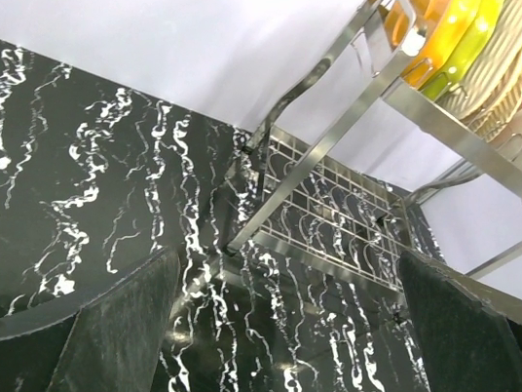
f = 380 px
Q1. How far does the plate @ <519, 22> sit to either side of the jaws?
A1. right by 232 mm

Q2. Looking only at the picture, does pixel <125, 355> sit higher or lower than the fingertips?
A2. lower

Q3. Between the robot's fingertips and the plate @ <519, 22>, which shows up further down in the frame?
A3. the robot's fingertips

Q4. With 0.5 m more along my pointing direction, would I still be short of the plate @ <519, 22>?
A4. nope

